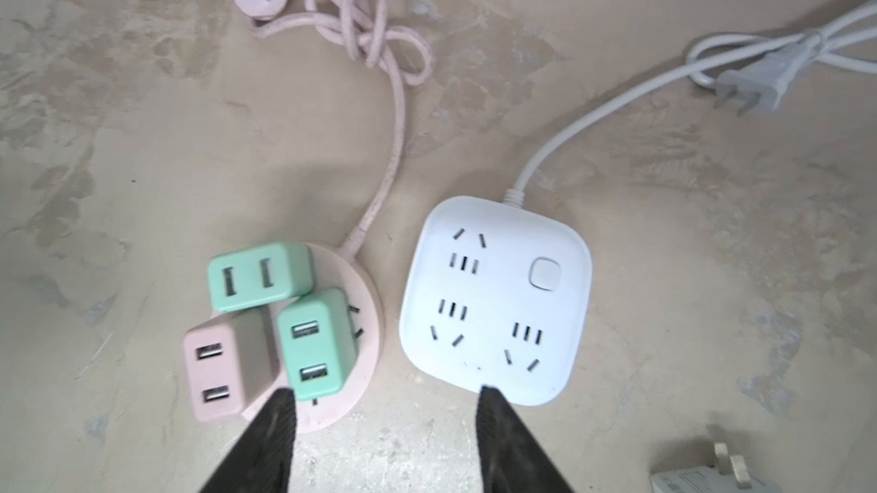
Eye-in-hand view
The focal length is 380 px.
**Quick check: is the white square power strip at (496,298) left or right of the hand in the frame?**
Right.

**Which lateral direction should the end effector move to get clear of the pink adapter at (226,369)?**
Right.

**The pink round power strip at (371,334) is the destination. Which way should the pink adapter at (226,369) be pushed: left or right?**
Right.

